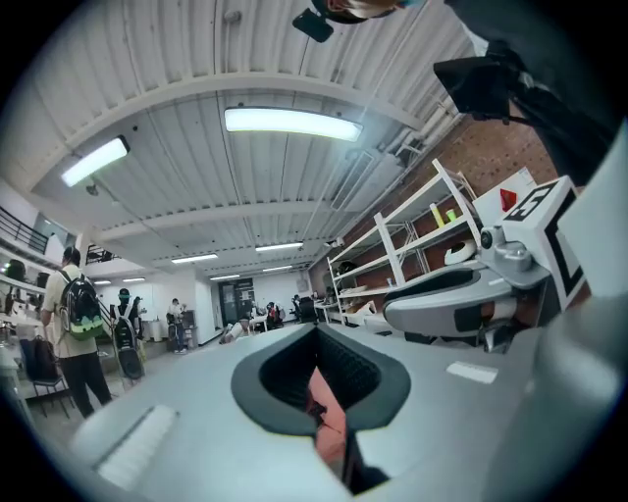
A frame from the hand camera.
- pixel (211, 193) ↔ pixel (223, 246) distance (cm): 222
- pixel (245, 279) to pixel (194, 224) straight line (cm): 356
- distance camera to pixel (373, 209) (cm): 279
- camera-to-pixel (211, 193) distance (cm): 197
